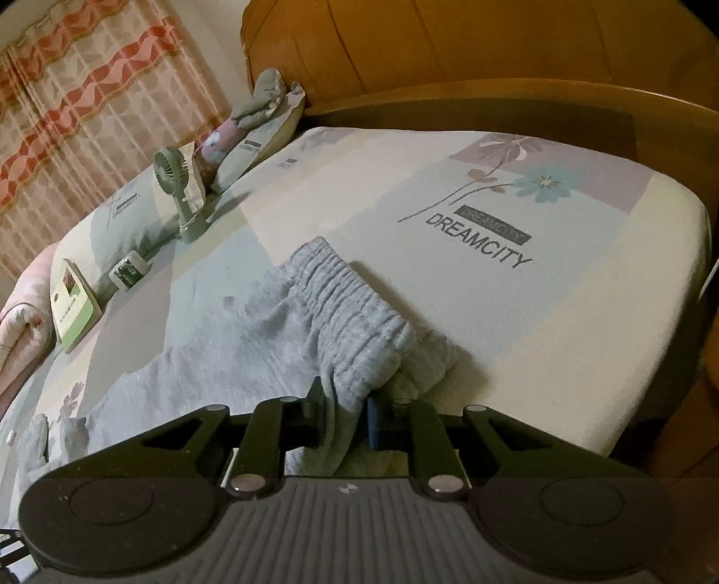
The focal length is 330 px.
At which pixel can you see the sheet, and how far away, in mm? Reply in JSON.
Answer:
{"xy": [516, 314], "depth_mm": 173}

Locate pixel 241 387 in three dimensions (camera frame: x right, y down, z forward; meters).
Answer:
(-0.068, 0.049, 0.197)

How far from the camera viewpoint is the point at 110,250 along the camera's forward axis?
28.07 inches

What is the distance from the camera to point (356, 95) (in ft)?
2.032

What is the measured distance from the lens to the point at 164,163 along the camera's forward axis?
21.59 inches

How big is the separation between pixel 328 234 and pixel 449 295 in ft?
0.602

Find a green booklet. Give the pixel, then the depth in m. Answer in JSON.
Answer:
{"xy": [74, 309], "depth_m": 0.680}

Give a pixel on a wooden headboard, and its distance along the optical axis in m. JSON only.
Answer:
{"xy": [449, 54], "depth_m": 0.331}

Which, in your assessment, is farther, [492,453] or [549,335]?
[549,335]

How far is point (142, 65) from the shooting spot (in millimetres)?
1555

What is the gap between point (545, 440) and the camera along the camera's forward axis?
0.219 ft

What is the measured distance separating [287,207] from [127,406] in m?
0.358

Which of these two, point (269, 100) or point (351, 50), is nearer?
point (351, 50)

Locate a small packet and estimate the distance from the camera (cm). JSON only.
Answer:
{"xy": [128, 269], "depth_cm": 64.4}

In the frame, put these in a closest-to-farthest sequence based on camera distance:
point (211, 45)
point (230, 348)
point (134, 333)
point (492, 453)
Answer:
point (492, 453) < point (230, 348) < point (134, 333) < point (211, 45)

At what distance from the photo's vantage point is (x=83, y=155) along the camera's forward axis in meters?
1.659

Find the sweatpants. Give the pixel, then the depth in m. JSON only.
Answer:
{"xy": [215, 359], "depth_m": 0.220}

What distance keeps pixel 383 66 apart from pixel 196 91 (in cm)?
213.1

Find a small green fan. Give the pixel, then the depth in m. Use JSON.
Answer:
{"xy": [173, 179], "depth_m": 0.561}

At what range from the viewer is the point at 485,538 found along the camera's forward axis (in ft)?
0.136

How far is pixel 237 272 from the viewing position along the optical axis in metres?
0.407

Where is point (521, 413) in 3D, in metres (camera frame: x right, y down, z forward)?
(0.080, 0.049, 0.136)

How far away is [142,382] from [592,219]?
38.7 centimetres
